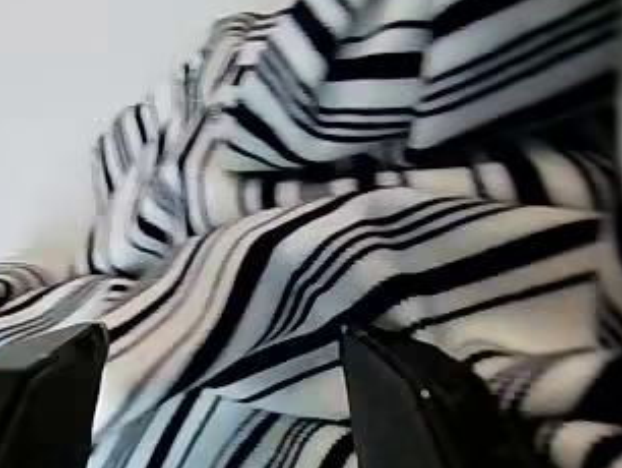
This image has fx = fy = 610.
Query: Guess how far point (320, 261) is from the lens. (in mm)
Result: 106
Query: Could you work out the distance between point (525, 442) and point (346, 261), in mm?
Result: 45
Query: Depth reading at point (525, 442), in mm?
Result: 70
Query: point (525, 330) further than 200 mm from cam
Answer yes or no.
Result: No
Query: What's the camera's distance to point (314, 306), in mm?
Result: 109
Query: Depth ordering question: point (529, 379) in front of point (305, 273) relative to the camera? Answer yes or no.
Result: Yes
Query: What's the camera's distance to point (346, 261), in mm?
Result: 106
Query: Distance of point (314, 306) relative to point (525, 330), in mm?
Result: 35
